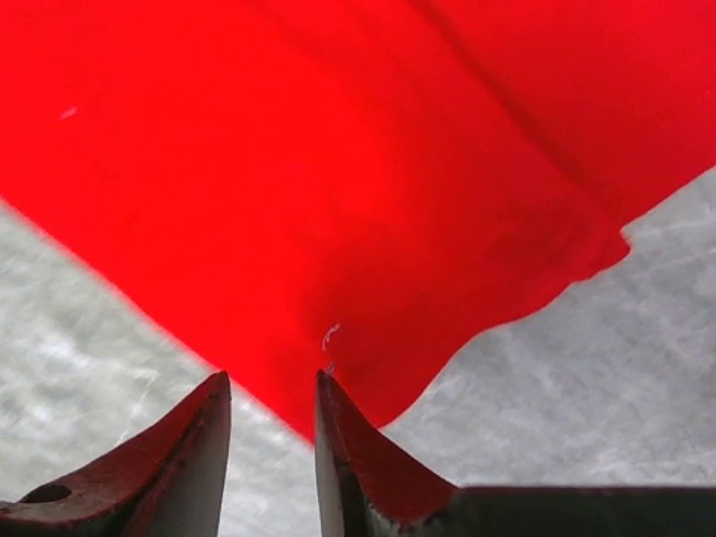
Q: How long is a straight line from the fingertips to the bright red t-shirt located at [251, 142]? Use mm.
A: 67 millimetres
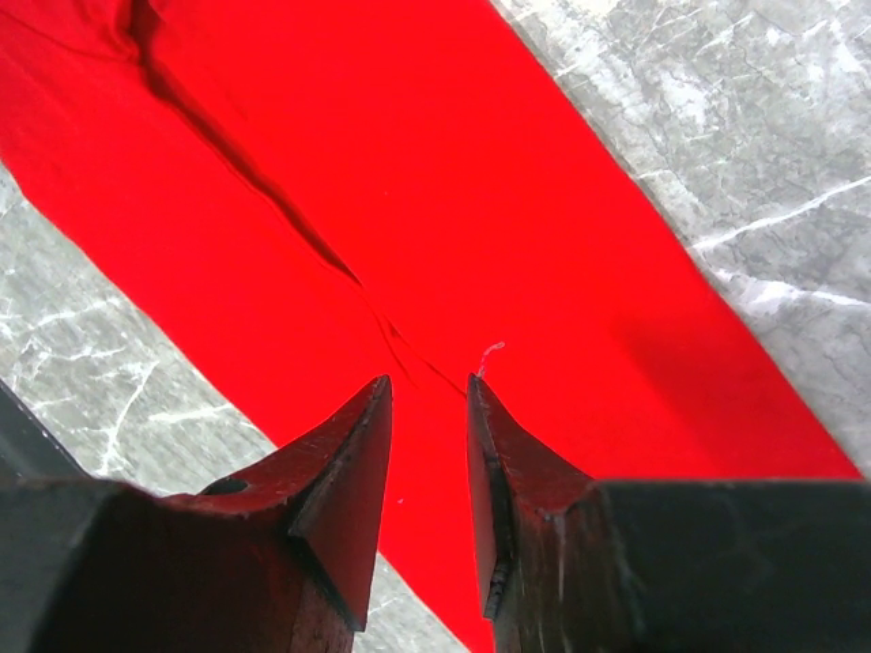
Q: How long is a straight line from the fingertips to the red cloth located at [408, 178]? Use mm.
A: 105 millimetres
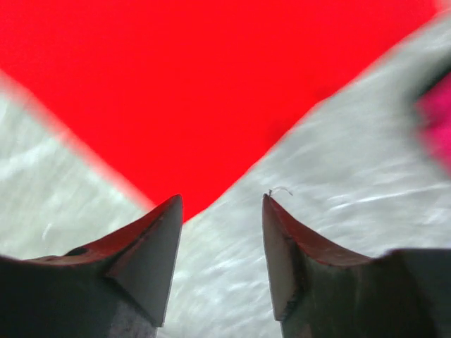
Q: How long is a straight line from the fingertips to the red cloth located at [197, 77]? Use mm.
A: 147 millimetres
